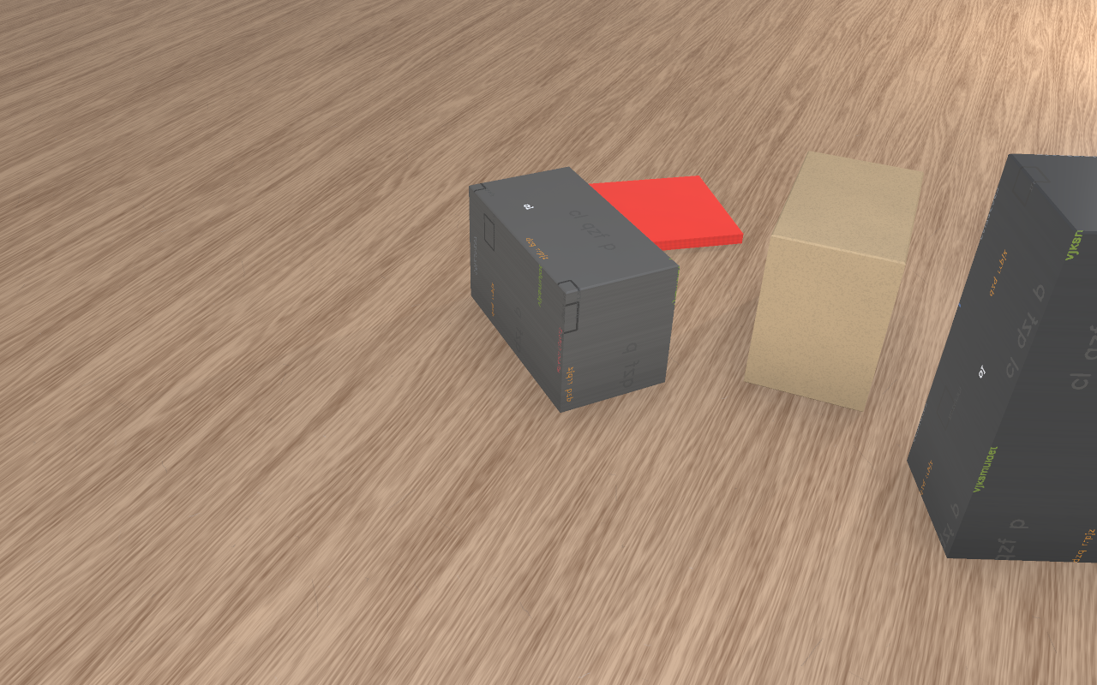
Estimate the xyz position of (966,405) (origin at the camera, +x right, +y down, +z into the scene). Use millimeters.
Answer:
(183, 28, 430)

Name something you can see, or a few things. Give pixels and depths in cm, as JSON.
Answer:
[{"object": "tile", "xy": [673, 211], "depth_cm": 69.0}]

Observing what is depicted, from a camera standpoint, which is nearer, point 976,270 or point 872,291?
point 976,270

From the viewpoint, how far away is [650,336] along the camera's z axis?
20.42 inches

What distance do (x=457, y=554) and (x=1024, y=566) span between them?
0.26 metres

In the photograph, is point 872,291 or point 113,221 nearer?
point 872,291

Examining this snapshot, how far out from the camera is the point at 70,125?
0.79m

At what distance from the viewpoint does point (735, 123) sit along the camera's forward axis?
32.97 inches

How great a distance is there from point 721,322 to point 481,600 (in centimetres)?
25.2

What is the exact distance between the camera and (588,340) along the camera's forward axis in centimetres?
50.0

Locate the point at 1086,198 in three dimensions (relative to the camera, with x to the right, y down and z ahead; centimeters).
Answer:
(20.1, -5.4, 36.7)

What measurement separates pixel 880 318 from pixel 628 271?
0.13 m

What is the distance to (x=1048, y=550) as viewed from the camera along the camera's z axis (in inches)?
17.39

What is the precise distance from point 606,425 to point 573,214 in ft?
0.39

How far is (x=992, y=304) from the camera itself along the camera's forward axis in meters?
0.41

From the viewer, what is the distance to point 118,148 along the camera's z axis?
0.76 meters

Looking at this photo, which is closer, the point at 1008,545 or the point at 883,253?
the point at 1008,545

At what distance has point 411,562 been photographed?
1.426 ft
